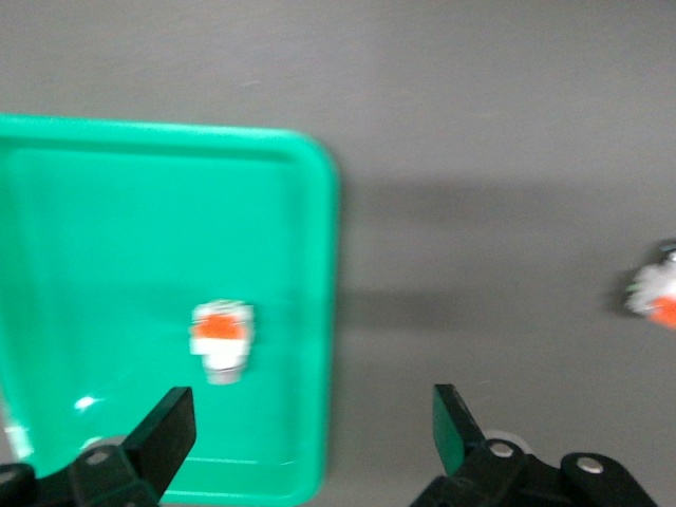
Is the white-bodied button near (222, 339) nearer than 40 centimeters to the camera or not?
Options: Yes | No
Yes
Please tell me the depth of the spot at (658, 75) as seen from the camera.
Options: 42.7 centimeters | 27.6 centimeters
27.6 centimeters
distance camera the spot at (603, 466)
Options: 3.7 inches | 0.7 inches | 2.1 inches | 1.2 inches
3.7 inches
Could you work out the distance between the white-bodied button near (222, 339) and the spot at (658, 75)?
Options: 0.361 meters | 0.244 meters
0.361 meters
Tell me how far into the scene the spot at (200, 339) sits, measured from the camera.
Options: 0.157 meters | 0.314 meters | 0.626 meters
0.314 meters
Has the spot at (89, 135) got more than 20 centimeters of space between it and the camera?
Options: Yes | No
Yes
